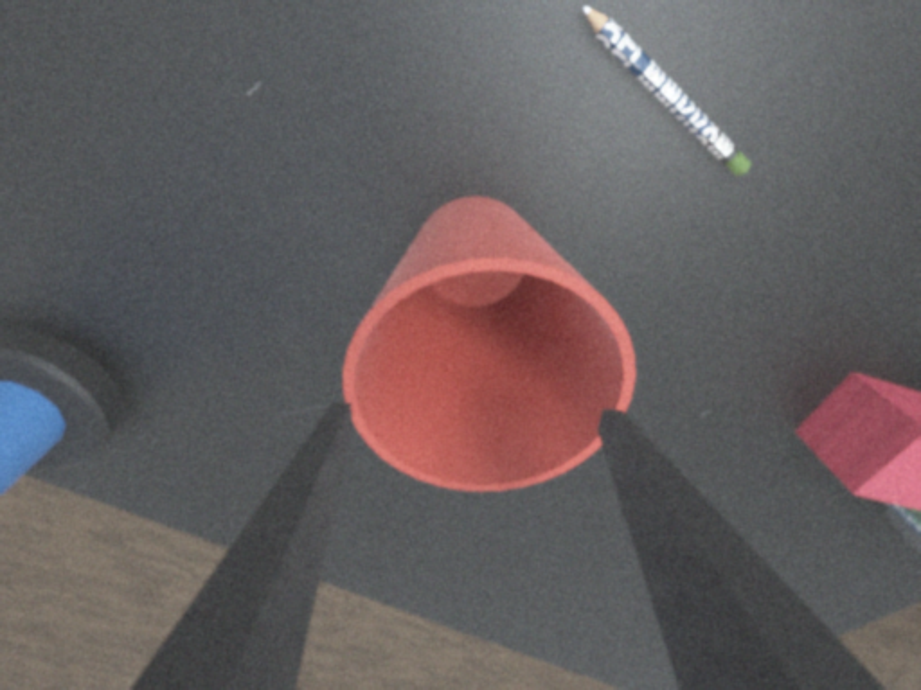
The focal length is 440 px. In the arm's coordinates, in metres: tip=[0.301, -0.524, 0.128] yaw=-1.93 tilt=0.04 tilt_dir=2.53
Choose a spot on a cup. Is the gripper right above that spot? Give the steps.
Cup: pixel (486, 356)
Where the gripper would land: (466, 247)
Gap right in the picture ≈ 0.010 m
Gap up in the picture ≈ -0.036 m
Picture right, in the arm's axes = (cos(yaw), sin(yaw)) = (cos(-1.93), sin(-1.93)) = (-0.352, -0.936)
Picture up, in the arm's axes = (-sin(yaw), cos(yaw)) = (0.936, -0.352)
Move = gap right × picture right + gap up × picture up = 0.010 × (-0.352, -0.936) + (-0.036) × (0.936, -0.352) = (-0.037, 0.003) m
New position = tip + move = (0.301, -0.524) + (-0.037, 0.003) = (0.264, -0.521) m
Distance to move = √((-0.037)² + 0.003²) = 0.037 m
Lined up (within 0.02 m)? 0.037 ≥ 0.02, so no
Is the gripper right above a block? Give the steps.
Block: pixel (871, 439)
Where the gripper would land: (466, 247)
Gap right in the picture ≈ 0.231 m
Gap up in the picture ≈ -0.089 m
Picture right, in the arm's axes = (cos(yaw), sin(yaw)) = (cos(-1.93), sin(-1.93)) = (-0.352, -0.936)
Picture up, in the arm's axes = (-sin(yaw), cos(yaw)) = (0.936, -0.352)
Move = gap right × picture right + gap up × picture up = 0.231 × (-0.352, -0.936) + (-0.089) × (0.936, -0.352) = (-0.165, -0.185) m
New position = tip + move = (0.301, -0.524) + (-0.165, -0.185) = (0.136, -0.709) m
Distance to move = √((-0.165)² + (-0.185)²) = 0.248 m
Lined up (within 0.02 m)? 0.248 ≥ 0.02, so no
